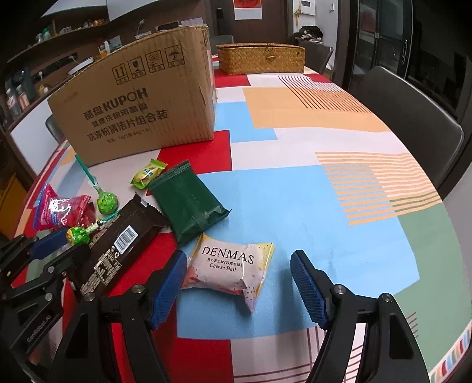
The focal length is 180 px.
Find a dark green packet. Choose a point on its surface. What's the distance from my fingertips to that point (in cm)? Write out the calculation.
Where the fingertips would meet: pixel (240, 253), depth ≈ 12.9 cm
Dark green packet: pixel (192, 209), depth ≈ 15.1 cm
Forward = object depth - fingertip depth = 15.1 - 12.9 = 2.2 cm
Right of the fingertips ≈ -4.0 cm
Down from the fingertips ≈ -3.1 cm
Total distance = sqrt(forward^2 + right^2 + down^2) = sqrt(2.2^2 + (-4.0)^2 + (-3.1)^2) = 5.5 cm
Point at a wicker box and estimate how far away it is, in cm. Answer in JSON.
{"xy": [254, 57], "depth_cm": 39.1}
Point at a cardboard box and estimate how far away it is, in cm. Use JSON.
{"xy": [150, 96], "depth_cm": 15.8}
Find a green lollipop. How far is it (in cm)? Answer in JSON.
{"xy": [107, 202], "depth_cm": 15.6}
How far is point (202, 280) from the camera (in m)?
0.102
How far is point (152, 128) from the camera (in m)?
0.195
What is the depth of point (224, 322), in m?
0.106
